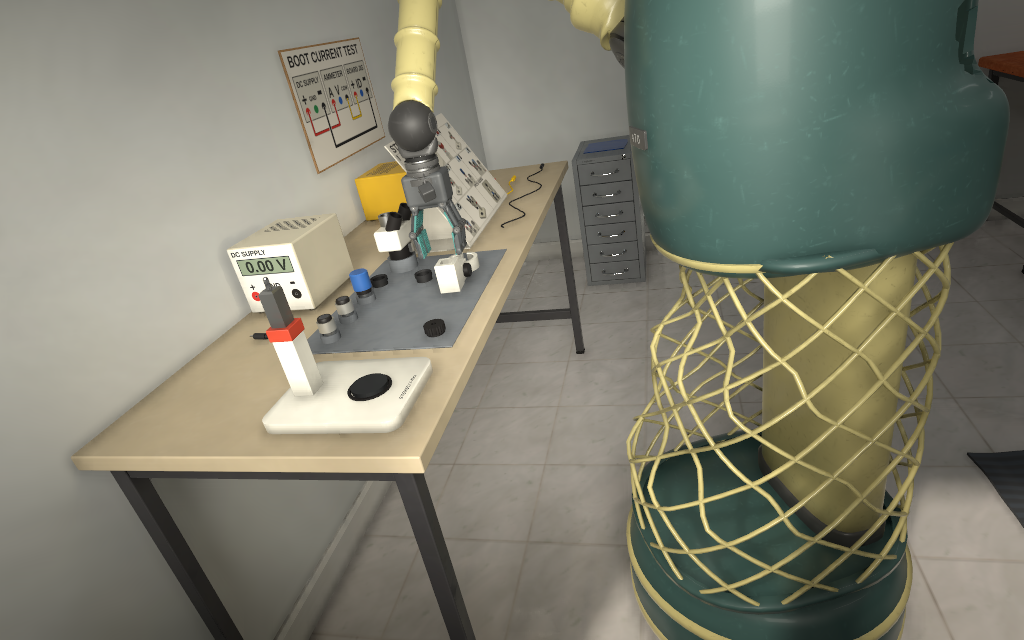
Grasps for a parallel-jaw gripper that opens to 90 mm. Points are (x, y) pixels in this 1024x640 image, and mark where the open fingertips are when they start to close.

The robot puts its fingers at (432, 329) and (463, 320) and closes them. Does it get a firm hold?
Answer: No

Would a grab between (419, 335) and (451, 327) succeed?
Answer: Yes

